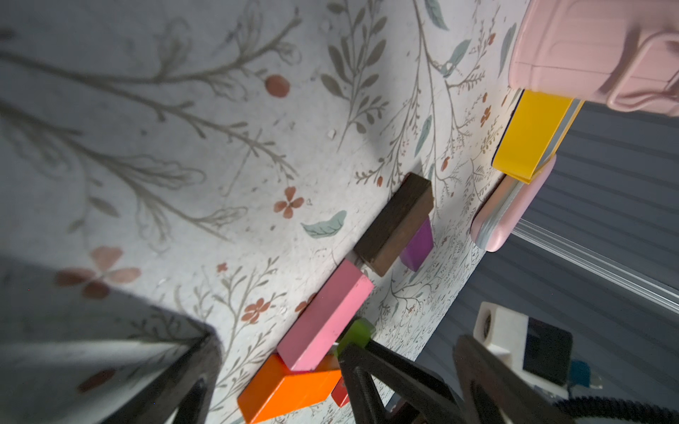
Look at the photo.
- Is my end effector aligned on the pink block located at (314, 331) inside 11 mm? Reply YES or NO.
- NO
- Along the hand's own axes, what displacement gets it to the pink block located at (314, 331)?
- 13 mm to the left, 23 mm down, 25 mm forward
